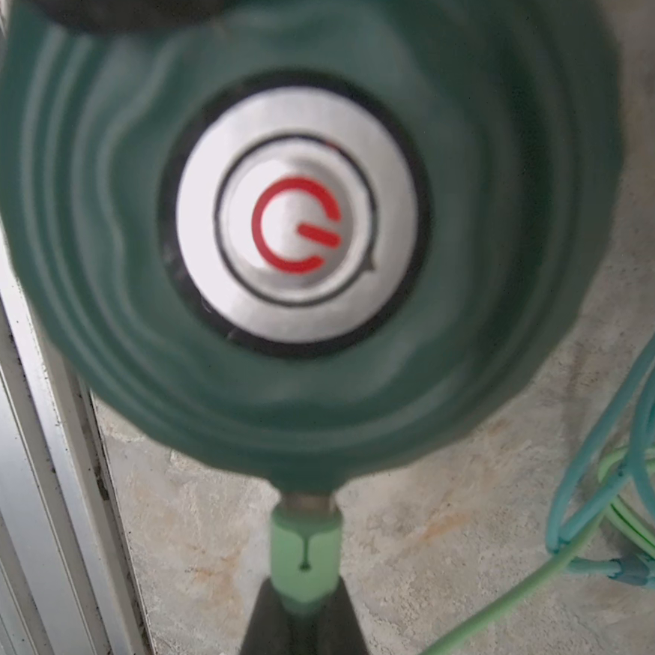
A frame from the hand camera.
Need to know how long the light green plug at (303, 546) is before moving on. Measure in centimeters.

1.7 centimeters.

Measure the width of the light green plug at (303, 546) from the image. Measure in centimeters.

1.1 centimeters.

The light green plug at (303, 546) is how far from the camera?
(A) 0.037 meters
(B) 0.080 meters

B

